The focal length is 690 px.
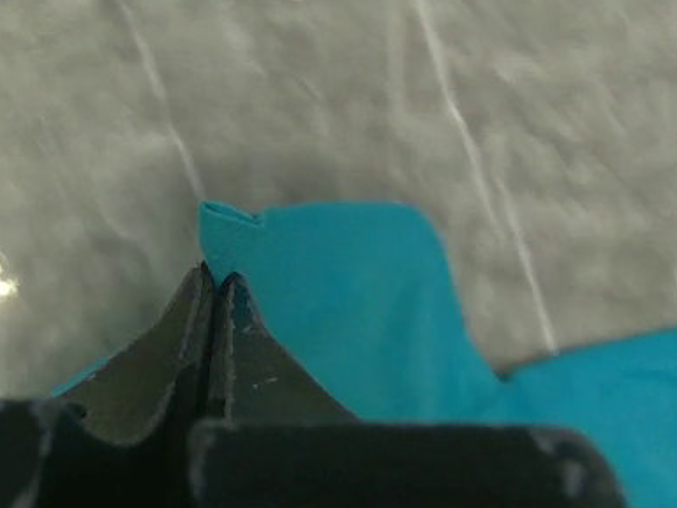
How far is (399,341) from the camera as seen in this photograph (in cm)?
22.8

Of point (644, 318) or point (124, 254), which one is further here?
point (644, 318)

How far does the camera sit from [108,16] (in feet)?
0.659

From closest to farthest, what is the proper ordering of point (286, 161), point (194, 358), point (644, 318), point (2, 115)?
1. point (194, 358)
2. point (2, 115)
3. point (286, 161)
4. point (644, 318)

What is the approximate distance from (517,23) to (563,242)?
0.082 metres

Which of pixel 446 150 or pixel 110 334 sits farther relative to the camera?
pixel 446 150

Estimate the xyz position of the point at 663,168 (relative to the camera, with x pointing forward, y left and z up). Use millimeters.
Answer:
(284, -125, 34)

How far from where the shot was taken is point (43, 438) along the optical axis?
0.034m

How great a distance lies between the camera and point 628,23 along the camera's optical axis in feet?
0.915

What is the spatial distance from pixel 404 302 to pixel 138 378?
0.495 ft

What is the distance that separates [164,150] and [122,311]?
51 mm

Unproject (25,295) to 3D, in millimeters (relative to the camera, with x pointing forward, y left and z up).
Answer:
(191, 90, -12)

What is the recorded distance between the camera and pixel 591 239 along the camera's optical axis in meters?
0.269

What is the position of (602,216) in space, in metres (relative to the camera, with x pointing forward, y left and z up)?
(0.271, -0.097, 0.015)

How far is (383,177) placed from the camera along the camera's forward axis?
0.776ft

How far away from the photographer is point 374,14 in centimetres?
23.6

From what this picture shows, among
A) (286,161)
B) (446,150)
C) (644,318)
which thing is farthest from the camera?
(644,318)

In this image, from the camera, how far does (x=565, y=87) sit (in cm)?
26.6

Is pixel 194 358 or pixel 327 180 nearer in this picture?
pixel 194 358

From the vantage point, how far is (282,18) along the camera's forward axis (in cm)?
22.3

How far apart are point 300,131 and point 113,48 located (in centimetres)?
6.5

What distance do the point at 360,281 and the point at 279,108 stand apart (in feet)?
0.202

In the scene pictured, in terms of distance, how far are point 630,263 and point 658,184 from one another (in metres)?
0.034
